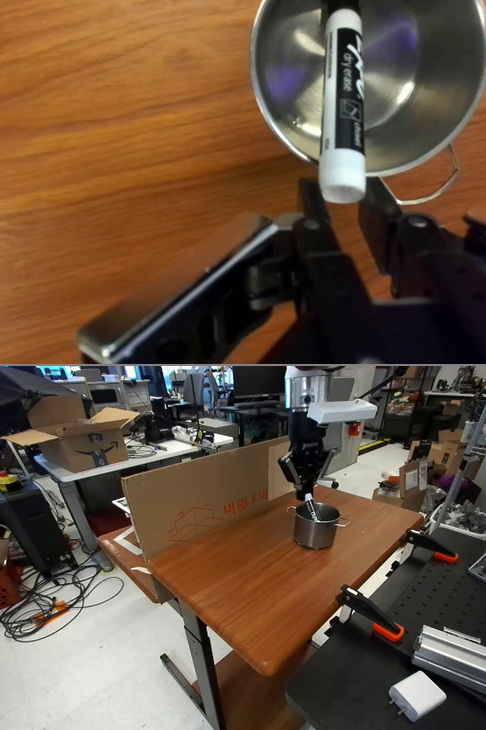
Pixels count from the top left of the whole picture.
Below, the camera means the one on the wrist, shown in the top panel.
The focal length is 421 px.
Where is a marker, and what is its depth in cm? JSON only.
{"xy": [344, 94], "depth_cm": 16.7}
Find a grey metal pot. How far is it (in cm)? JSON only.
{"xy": [458, 25], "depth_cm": 17.5}
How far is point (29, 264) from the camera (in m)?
0.260
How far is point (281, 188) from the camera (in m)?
0.254
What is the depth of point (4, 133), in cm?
24.0
